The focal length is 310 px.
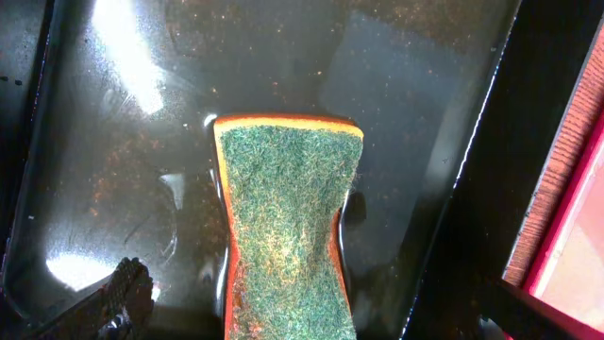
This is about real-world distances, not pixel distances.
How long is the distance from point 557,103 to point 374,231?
0.284ft

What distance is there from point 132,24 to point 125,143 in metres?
0.046

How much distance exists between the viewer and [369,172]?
5.54 inches

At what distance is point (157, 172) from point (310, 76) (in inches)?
2.95

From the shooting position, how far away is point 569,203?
16.1 cm

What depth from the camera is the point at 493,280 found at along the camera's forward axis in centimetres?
7.8

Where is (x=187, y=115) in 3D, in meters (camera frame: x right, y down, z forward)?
(-0.047, -0.022, 0.124)

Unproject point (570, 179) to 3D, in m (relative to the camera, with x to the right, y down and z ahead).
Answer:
(0.142, 0.005, 0.161)

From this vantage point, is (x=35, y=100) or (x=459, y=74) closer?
(x=35, y=100)

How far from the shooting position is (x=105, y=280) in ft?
0.257

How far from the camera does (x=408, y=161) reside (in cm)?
14.3

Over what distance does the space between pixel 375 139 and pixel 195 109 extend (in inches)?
3.08

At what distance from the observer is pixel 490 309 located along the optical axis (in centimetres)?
7.7

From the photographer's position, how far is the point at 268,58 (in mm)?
126

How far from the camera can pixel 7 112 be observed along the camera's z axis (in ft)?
0.361

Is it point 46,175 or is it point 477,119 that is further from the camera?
point 477,119

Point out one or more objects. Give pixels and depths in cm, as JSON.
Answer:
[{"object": "green-topped orange sponge", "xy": [288, 217], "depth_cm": 11.8}]
